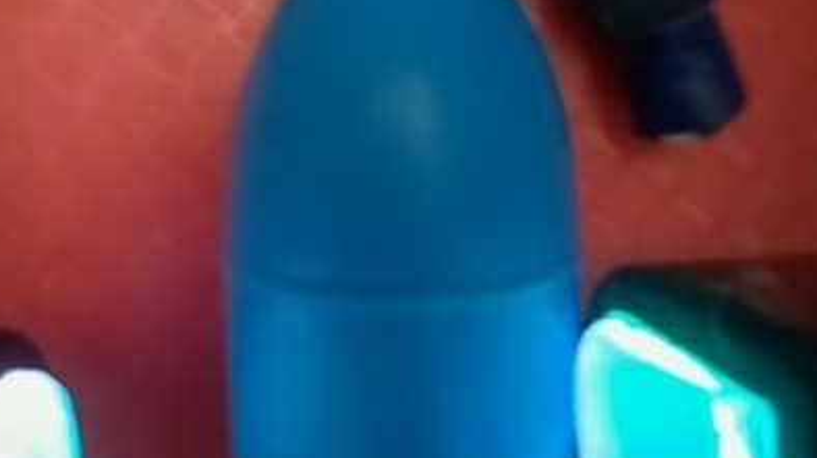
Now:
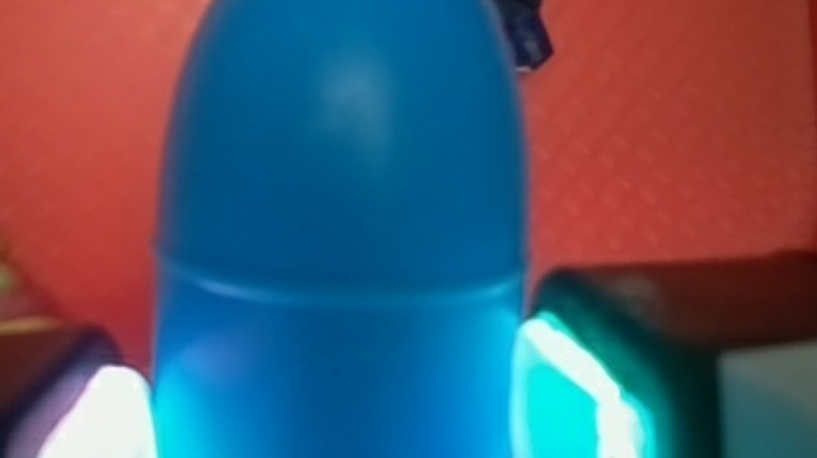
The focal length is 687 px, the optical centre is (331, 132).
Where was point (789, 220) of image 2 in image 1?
out of view
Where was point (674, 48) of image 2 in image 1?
out of view
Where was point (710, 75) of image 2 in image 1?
out of view
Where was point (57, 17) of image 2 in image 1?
out of view
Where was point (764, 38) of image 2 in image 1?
out of view
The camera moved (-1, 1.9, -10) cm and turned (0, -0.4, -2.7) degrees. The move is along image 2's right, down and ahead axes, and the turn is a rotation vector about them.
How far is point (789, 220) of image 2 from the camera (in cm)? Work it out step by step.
Match in image 1: out of view, so can't triangulate
Estimated depth ≈ 19.4 cm
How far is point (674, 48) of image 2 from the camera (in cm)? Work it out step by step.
Match in image 1: out of view, so can't triangulate
Estimated depth ≈ 18.8 cm
